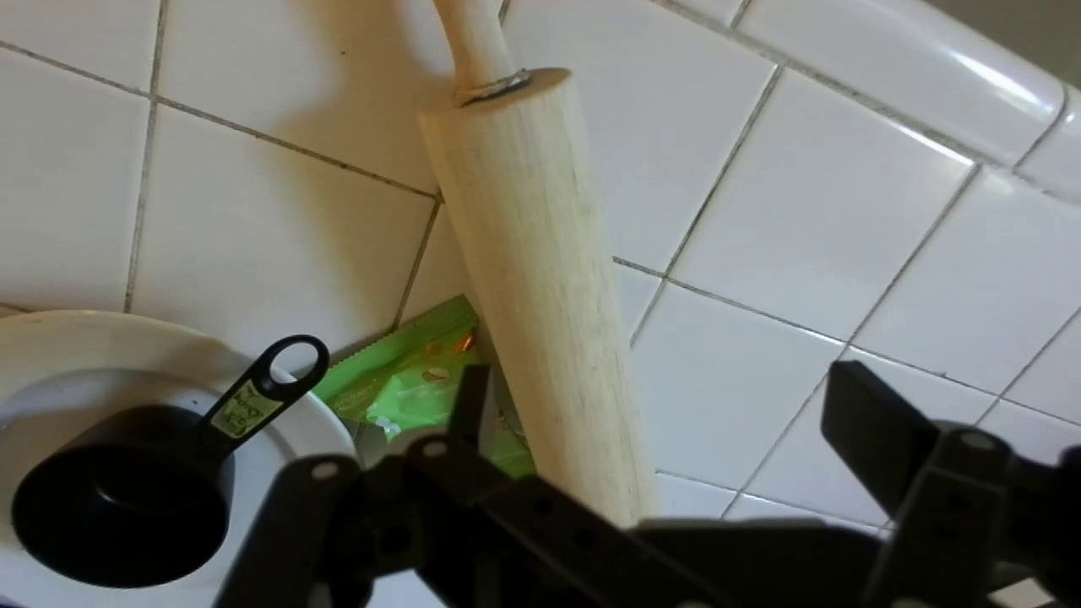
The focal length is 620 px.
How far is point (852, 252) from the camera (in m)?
0.295
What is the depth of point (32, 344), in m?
0.255
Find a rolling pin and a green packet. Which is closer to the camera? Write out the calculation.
Rolling pin: pixel (504, 127), depth ≈ 19.9 cm
Green packet: pixel (388, 389), depth ≈ 28.7 cm
Comparison: 19.9 < 28.7
Closer to the camera: rolling pin
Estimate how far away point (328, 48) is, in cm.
23.3
